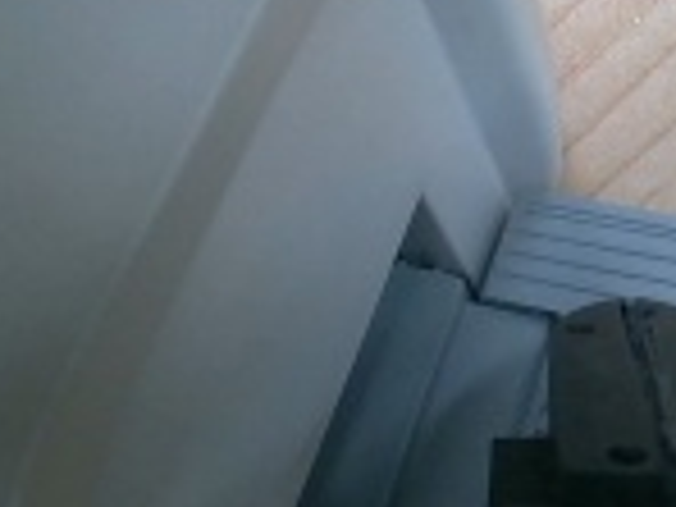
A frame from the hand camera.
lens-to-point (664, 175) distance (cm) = 14
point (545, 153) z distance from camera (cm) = 12
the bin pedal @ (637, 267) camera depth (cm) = 11
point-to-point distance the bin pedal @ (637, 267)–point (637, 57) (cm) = 5
